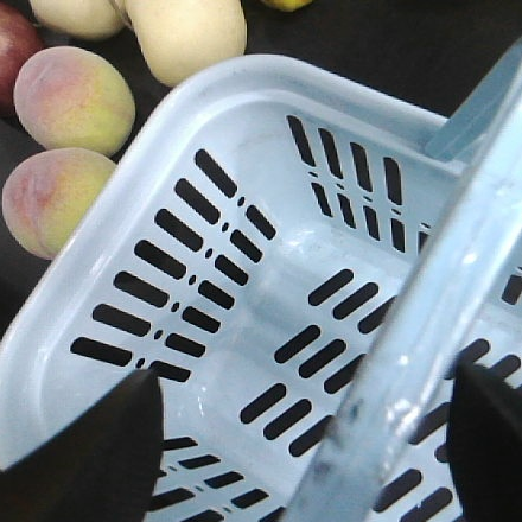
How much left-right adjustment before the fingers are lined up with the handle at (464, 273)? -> Just about 2.8 centimetres right.
